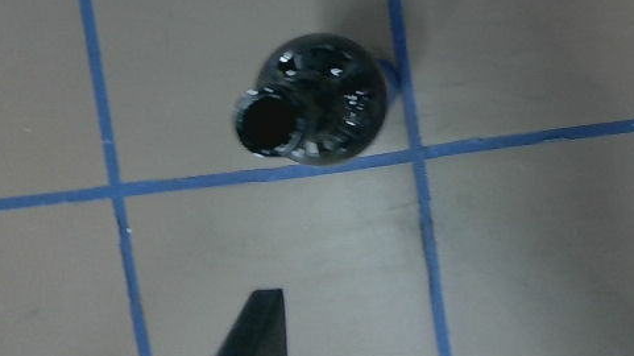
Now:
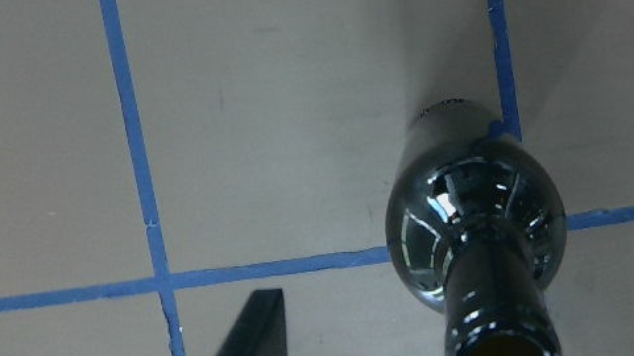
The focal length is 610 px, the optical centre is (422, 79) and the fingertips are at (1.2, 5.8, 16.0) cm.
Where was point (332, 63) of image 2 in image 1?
[256, 10]
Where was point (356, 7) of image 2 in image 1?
out of view
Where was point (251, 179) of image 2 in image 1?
[189, 105]
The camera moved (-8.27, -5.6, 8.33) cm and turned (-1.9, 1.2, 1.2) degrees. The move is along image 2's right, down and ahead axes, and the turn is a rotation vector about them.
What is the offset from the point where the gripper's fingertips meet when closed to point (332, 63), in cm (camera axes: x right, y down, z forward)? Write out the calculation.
Same point in image 1: (256, 10)
Lens distortion: small
Corrected for the turn = (256, 10) rotated by (1.9, -1.2, -1.2) degrees = (240, -7)
Disparity in x = 240 − 332 = -92 px
Pixels from centre = 240 − 422 = -182 px
Depth = (focal length × move right − pixels from centre × move ahead) ÷ disparity = (610 × (-8.27) − (-182) × 8.33) ÷ (-92) = (-5044.7 − (-1516.06)) ÷ (-92) = -3528.64 ÷ (-92) = 38.4 cm
Right of the camera = (x − centre x) × depth ÷ focal length = (332 − 422) × 38.4 ÷ 610 = -5.7 cm
Down from the camera = (y − centre y) × depth ÷ focal length = (63 − 79) × 38.4 ÷ 610 = -1.0 cm
Offset = (right, down, depth) − fingertips = (-5.7, -1.0, 38.4) − (1.2, 5.8, 16.0) = (-6.9, -6.8, 22.4) cm
Between the fingers? no
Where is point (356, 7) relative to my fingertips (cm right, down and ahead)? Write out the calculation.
Same point in image 1: out of view, so can't triangulate
Estimated depth ≈ 38.2 cm
Right of the camera = (x − centre x) × depth ÷ focal length = (356 − 422) × 38.2 ÷ 610 = -4.1 cm
Down from the camera = (y − centre y) × depth ÷ focal length = (7 − 79) × 38.2 ÷ 610 = -4.5 cm
Offset = (right, down, depth) − fingertips = (-4.1, -4.5, 38.2) − (1.2, 5.8, 16.0) = (-5.3, -10.3, 22.2) cm
Between the fingers? no
